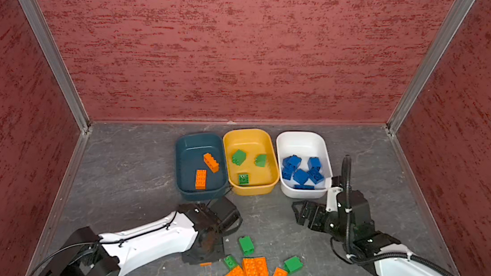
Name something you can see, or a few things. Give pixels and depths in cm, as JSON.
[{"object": "blue lego near teal bin", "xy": [301, 176], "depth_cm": 107.0}, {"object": "green lego in yellow bin", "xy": [239, 157], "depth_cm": 111.7}, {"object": "blue lego pair", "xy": [289, 164], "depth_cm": 104.9}, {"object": "yellow plastic bin", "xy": [253, 168], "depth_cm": 111.0}, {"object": "blue lego small", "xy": [314, 163], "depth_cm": 108.9}, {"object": "blue lego flat", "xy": [287, 169], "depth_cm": 106.6}]
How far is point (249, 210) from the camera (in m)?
1.006
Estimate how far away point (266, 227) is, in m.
0.968
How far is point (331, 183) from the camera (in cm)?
81.9
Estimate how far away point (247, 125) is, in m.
1.236
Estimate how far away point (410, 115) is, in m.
1.182
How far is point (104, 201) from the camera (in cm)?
103.1
